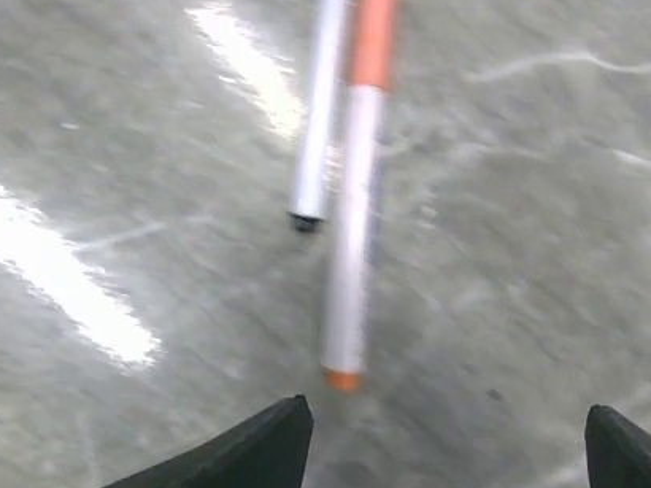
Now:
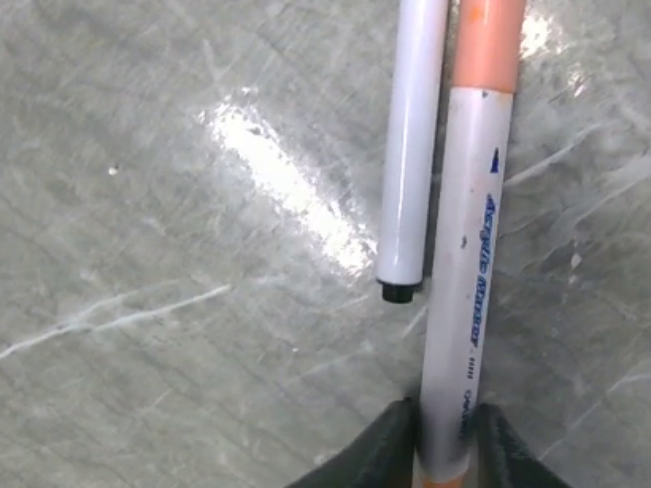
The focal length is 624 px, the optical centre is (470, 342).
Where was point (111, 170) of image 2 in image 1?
[69, 125]
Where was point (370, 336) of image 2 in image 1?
[278, 265]
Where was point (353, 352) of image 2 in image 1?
[264, 278]
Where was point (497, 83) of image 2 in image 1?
[378, 84]
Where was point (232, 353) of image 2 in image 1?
[162, 280]
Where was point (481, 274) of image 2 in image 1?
[371, 211]
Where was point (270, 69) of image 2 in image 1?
[212, 62]
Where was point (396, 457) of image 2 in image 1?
on the gripper
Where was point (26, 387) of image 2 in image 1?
out of view
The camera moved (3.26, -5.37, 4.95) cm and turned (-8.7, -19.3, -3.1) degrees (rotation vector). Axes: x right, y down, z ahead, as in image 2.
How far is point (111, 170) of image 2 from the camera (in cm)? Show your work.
In image 1: (69, 125)
Lens distortion: too large to triangulate
Estimated depth ≈ 13.5 cm
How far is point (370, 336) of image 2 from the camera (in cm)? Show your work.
In image 1: (278, 265)
Lens distortion: small
Without the rotation = (278, 265) rotated by (8.7, 19.3, 3.1) degrees = (499, 166)
Shift in y = 166 - 336 = -170 px
Pixels from centre = 166 - 342 = -176 px
Depth = (focal length * move down - pixels from centre * move ahead) / shift = (624 * (-5.37) - (-176) * 4.95) / (-170) = (-3350.88 - (-871.2)) / (-170) = -2479.68 / (-170) = 14.6 cm
